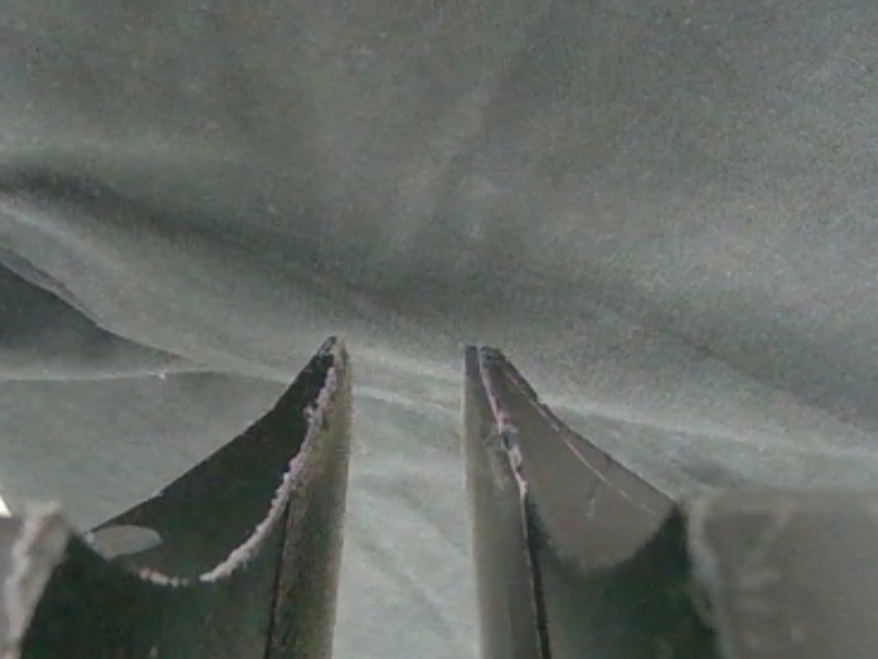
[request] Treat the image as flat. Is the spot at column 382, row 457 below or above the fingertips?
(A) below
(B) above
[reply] A
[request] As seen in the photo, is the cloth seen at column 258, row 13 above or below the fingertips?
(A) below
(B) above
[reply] B
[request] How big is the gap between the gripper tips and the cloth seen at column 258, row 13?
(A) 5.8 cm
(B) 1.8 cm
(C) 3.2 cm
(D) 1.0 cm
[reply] A
